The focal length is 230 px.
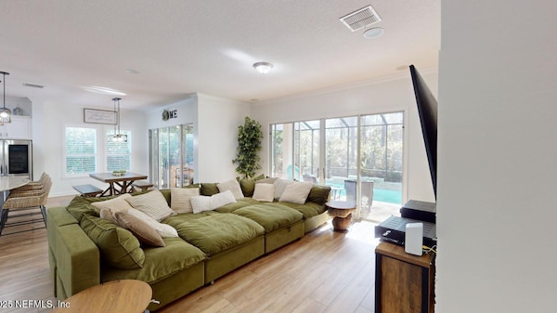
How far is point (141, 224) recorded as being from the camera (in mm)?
2182

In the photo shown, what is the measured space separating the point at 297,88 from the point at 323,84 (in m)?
0.57

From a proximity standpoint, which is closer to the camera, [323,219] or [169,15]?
[169,15]

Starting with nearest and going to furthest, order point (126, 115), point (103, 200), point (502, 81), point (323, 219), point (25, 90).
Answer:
point (502, 81)
point (103, 200)
point (323, 219)
point (25, 90)
point (126, 115)

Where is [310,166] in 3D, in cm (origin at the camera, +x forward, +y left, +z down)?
(522, -72, 23)

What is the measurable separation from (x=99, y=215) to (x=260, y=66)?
8.44 ft

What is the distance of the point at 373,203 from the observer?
4.41 metres

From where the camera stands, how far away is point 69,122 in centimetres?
647

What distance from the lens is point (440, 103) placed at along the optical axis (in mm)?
338

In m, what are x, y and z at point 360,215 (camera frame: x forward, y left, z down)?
(4.47, -1.56, 1.13)

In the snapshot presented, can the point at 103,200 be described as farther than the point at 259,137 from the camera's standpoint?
No

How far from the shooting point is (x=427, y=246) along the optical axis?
53.6 inches

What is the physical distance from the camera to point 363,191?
4.43 m

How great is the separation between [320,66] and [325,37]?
887mm

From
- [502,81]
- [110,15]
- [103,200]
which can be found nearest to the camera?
[502,81]

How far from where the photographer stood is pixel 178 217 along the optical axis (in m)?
3.19

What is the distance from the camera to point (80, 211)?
7.79ft

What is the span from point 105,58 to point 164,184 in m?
4.49

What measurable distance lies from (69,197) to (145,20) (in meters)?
6.31

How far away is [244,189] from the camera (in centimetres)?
461

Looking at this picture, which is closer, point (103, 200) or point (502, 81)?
point (502, 81)

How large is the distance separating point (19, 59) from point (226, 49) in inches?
113

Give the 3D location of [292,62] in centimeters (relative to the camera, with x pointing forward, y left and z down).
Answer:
(326, -20, -131)
